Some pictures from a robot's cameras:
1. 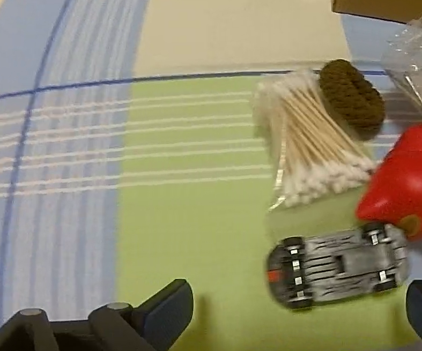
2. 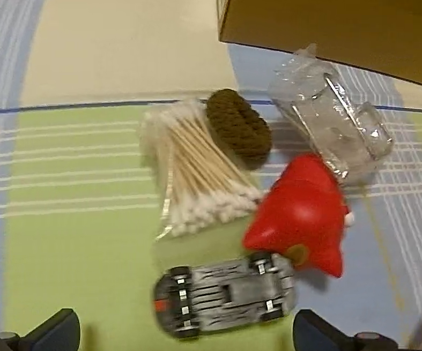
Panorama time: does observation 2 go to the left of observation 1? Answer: no
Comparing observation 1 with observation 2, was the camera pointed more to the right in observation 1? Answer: no
